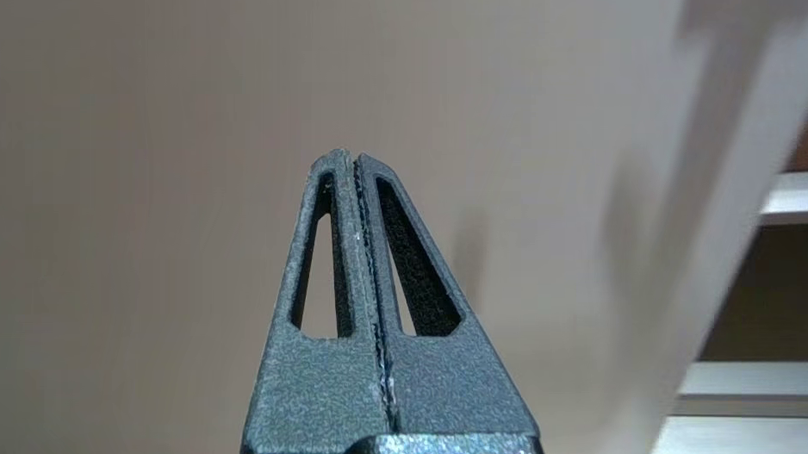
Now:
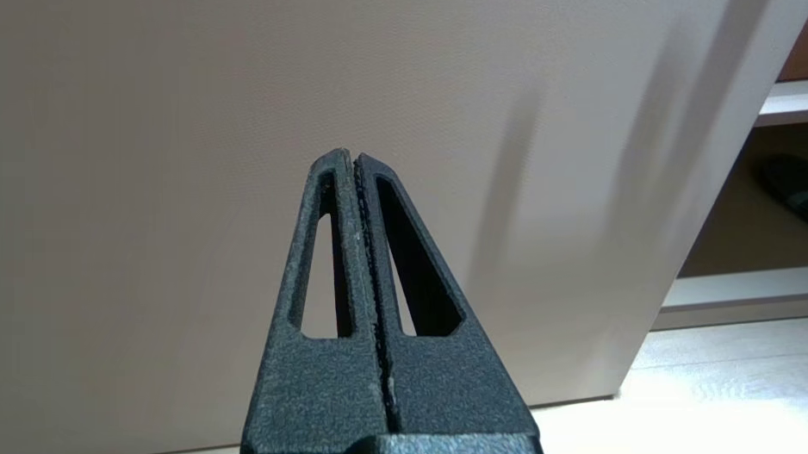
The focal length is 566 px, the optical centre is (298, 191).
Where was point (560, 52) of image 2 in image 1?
[506, 170]
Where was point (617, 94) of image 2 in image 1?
[579, 206]
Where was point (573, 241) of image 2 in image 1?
[559, 338]
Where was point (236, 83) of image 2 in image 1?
[185, 199]
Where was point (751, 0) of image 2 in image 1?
[721, 117]
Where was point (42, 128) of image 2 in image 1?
[26, 233]
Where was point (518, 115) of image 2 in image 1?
[473, 225]
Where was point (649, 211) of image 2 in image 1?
[642, 313]
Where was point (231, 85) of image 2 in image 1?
[181, 200]
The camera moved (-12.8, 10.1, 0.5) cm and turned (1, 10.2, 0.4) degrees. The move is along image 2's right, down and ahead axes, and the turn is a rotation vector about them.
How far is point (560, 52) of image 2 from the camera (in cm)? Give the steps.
Match in image 1: (506, 170)
Lens distortion: small
Without the rotation = (506, 170) rotated by (-1, -10.2, -0.4) degrees = (397, 180)
Disparity in x = 397 - 560 = -163 px
Pixels from centre = 397 - 298 = 99 px
Depth = (focal length · move right - pixels from centre · move ahead) / disparity = (566 · (-12.8) - 99 · 0.5) / (-163) = (-7244.8 - 49.5) / (-163) = -7294.3 / (-163) = 44.8 cm
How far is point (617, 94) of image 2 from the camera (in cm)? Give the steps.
Match in image 1: (579, 206)
Lens distortion: small
Without the rotation = (579, 206) rotated by (-1, -10.2, -0.4) degrees = (463, 213)
Disparity in x = 463 - 617 = -154 px
Pixels from centre = 463 - 298 = 165 px
Depth = (focal length · move right - pixels from centre · move ahead) / disparity = (566 · (-12.8) - 165 · 0.5) / (-154) = (-7244.8 - 82.5) / (-154) = -7327.3 / (-154) = 47.6 cm
